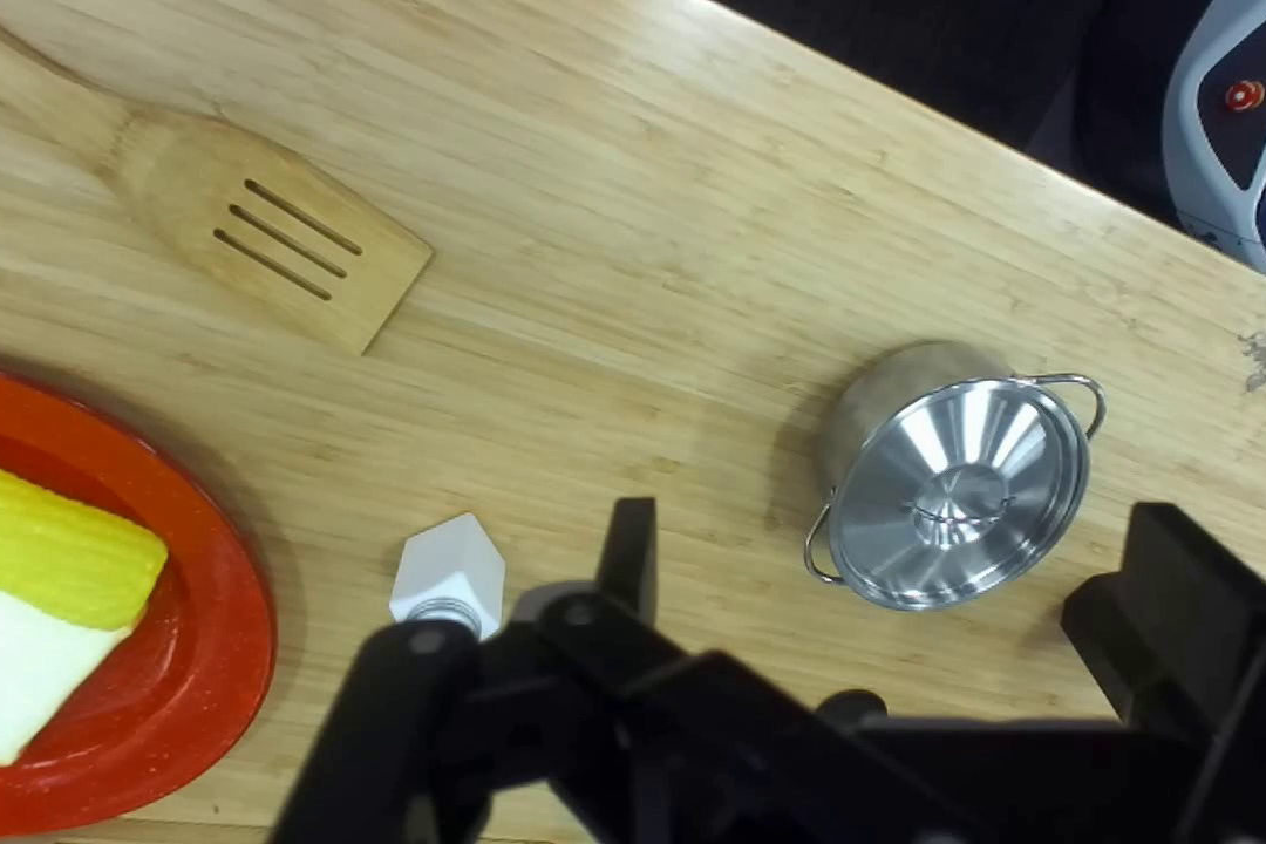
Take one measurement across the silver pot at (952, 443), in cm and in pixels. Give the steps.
True span ≈ 12.5 cm
Edge pixels: (914, 609), (982, 353)
Apparent span = √((982 - 914)² + (609 - 353)²) = 265 px
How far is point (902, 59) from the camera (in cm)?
110.0
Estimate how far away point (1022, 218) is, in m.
0.390
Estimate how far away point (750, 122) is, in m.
0.347
